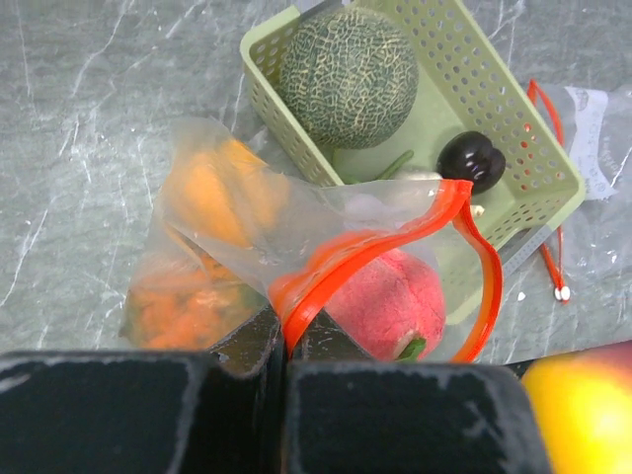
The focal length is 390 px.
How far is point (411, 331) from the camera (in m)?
0.17
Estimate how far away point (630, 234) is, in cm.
48.4
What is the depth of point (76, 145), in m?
0.34
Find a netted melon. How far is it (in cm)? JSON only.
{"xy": [350, 69], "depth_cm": 28.5}
